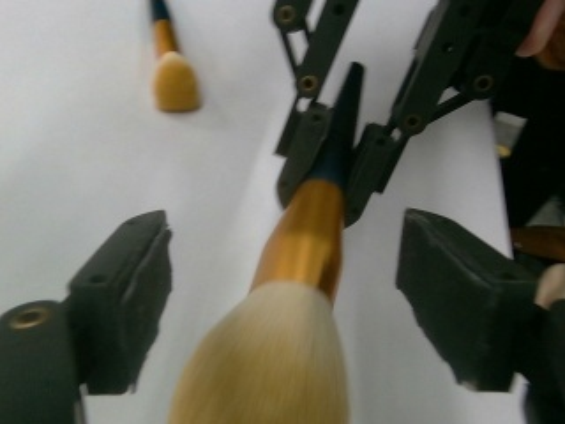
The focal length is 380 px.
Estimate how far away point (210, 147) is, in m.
0.233
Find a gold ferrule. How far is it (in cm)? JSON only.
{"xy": [301, 258], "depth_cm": 10.8}
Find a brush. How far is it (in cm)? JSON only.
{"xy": [263, 375], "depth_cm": 7.9}
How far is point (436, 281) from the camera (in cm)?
8.3
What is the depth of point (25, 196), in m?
0.190
